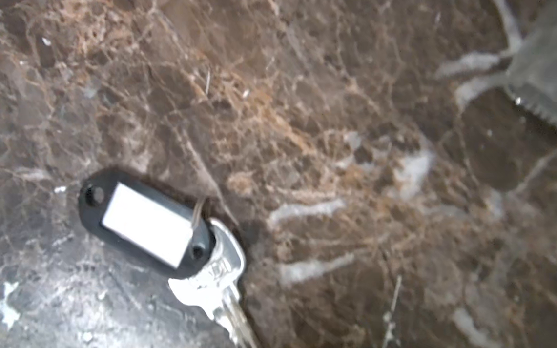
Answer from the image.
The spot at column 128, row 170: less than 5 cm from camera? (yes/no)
no
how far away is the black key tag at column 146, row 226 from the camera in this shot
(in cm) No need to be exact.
10
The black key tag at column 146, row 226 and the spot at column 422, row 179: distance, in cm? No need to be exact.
9
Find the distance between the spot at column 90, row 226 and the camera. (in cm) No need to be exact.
10
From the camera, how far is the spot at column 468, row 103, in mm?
109
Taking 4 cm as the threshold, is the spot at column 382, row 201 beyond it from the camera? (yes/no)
yes
